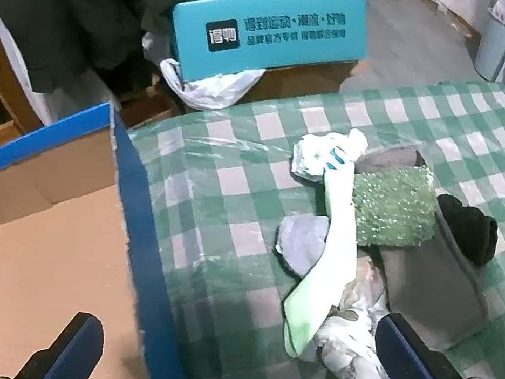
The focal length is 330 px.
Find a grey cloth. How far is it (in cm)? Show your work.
Pixel: (300, 238)
Edges: (292, 271), (307, 214)
Size in pixels = √((307 - 292)² + (271 - 214)²) = 59 px
Actual size ≈ 5.3 cm
Depth = focal length × actual size / size in pixels = 330 × 5.3 / 59 = 29.6 cm
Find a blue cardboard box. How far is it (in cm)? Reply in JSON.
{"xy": [250, 31], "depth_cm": 47.4}
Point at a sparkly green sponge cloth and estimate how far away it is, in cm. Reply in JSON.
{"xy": [394, 202], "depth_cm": 27.5}
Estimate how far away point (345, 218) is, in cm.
28.0
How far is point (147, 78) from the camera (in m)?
0.832
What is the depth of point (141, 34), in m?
0.541
